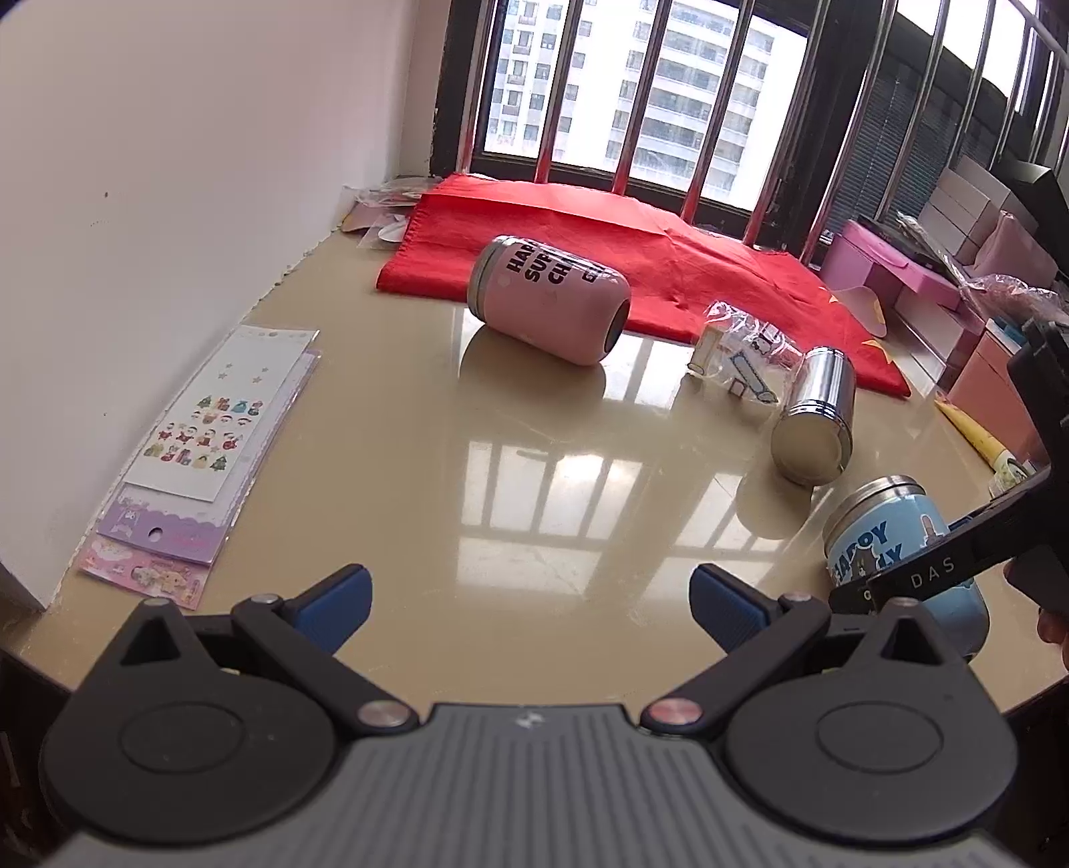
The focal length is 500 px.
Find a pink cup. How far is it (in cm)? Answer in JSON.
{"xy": [548, 301], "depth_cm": 34.7}
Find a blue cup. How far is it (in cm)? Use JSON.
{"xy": [896, 541], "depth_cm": 20.8}
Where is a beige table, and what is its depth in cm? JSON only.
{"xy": [468, 468], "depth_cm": 29.3}
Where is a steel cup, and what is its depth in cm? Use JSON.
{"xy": [816, 424], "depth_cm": 30.4}
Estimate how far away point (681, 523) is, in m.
0.289
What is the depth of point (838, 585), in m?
0.238
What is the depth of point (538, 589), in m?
0.242
